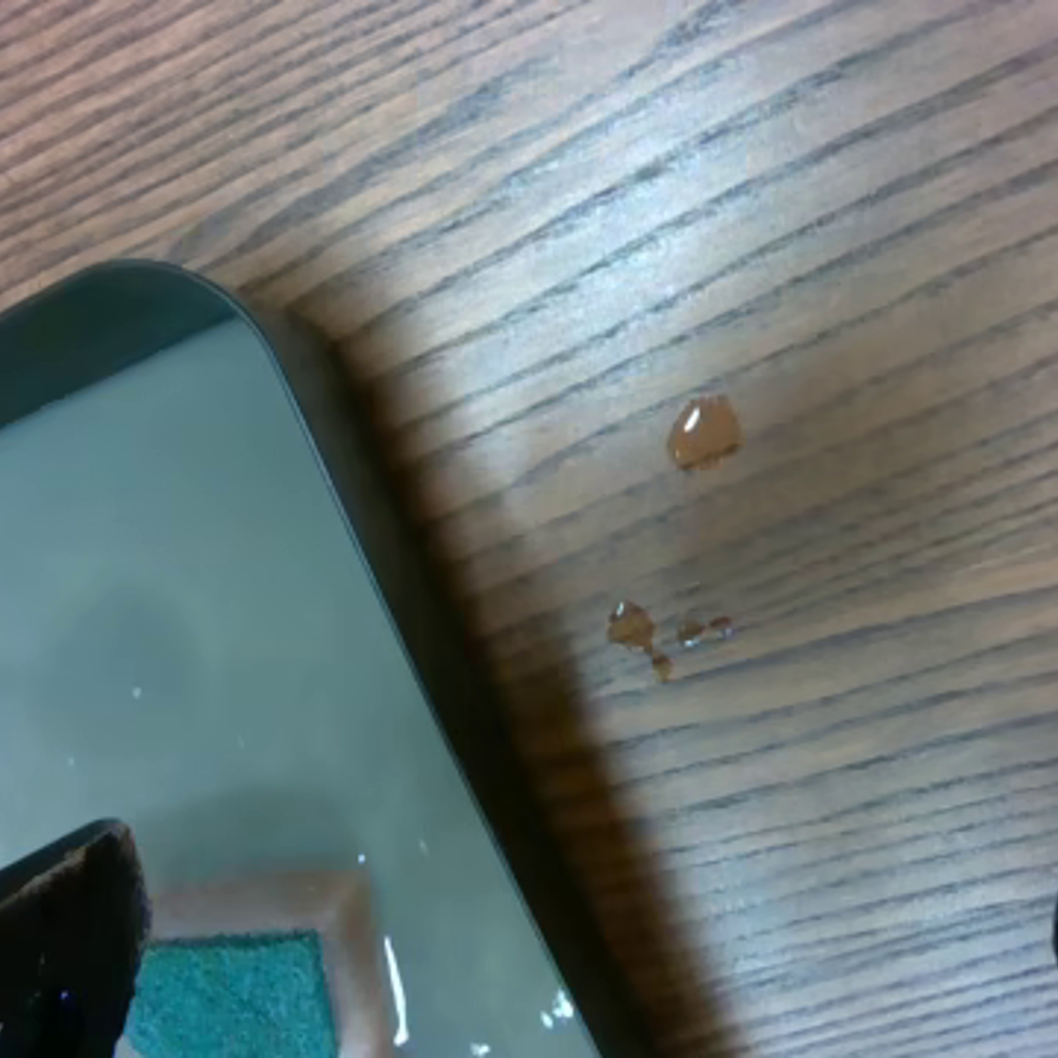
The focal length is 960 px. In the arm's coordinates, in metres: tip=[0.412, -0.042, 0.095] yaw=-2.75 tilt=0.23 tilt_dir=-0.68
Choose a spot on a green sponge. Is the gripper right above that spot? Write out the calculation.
Green sponge: at (230, 988)
Going straight down, the gripper lands at: (655, 587)
Gap right in the image ≈ -0.083 m
Gap up in the image ≈ -0.081 m
Image right, in the arm's axes = (cos(yaw), sin(yaw)) = (cos(-2.75), sin(-2.75)) = (-0.924, -0.382)
Image up, in the arm's axes = (-sin(yaw), cos(yaw)) = (0.382, -0.924)
Move = gap right × image right + gap up × image up = -0.083 × (-0.924, -0.382) + (-0.081) × (0.382, -0.924) = (0.046, 0.107) m
New position = tip + move = (0.412, -0.042) + (0.046, 0.107) = (0.458, 0.065) m
Distance to move = √(0.046² + 0.107²) = 0.116 m
Lined up (within 0.02 m)? 0.116 ≥ 0.02, so no
